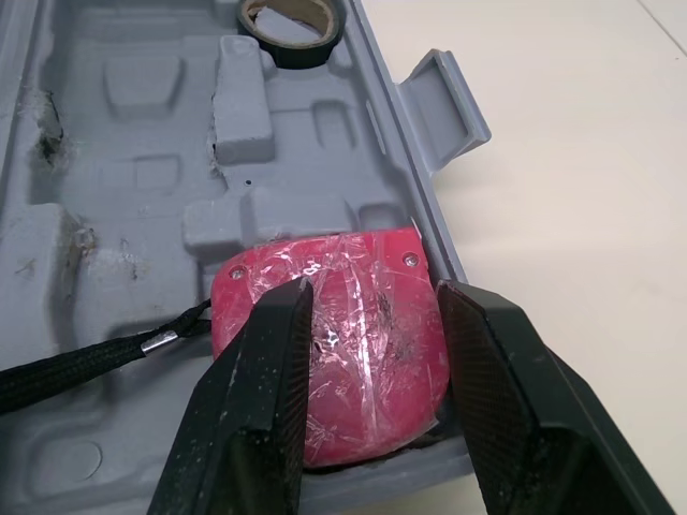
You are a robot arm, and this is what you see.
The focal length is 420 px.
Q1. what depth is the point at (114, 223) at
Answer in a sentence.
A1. It's roughly 4.8 inches from the lens.

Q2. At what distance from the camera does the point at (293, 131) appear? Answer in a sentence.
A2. I'd say 5.8 inches.

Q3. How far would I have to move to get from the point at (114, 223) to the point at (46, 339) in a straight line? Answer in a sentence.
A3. That's roughly 1.6 inches.

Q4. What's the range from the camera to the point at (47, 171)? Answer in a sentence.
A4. The camera is 4.8 inches from the point at (47, 171).

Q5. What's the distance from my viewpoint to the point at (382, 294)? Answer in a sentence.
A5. I'd estimate 4.1 inches.

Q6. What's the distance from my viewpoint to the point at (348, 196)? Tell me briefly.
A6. 5.3 inches, roughly.

